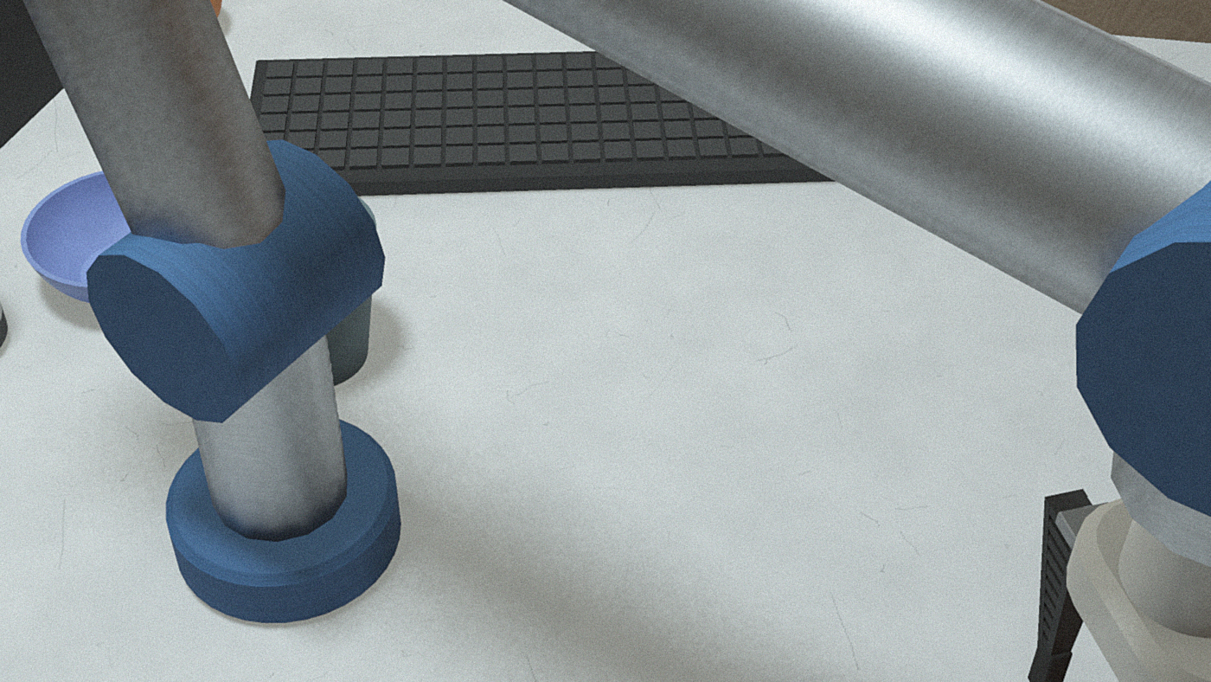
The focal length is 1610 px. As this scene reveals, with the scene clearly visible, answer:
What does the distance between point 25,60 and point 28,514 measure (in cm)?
34.1

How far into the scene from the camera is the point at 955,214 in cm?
38.7

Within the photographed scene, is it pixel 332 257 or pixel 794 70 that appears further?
pixel 332 257

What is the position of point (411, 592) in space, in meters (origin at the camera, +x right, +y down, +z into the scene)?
(-0.090, 0.117, 0.749)

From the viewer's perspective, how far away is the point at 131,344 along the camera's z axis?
647 millimetres

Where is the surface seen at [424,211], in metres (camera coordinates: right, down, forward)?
(-0.107, -0.076, 0.950)

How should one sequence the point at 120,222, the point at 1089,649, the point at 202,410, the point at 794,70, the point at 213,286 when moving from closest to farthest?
the point at 794,70, the point at 213,286, the point at 202,410, the point at 1089,649, the point at 120,222

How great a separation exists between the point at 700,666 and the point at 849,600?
0.080m

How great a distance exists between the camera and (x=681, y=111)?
996 mm

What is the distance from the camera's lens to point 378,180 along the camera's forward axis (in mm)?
950

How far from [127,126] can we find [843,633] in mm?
383

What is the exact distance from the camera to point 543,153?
3.161 ft

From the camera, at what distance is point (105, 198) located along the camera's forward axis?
0.919 meters

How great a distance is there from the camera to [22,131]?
1.003m

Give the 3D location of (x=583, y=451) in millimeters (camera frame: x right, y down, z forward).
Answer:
(-11, 56, 814)

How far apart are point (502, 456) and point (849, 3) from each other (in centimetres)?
46.2

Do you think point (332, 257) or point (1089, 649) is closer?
point (332, 257)

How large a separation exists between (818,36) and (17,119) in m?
0.743

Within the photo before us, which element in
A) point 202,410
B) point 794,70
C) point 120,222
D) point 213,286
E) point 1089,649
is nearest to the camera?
point 794,70

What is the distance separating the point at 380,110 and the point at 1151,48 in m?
0.516

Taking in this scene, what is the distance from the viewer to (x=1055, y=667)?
548 millimetres

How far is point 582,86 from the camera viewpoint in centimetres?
101.6

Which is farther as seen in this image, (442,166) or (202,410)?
(442,166)
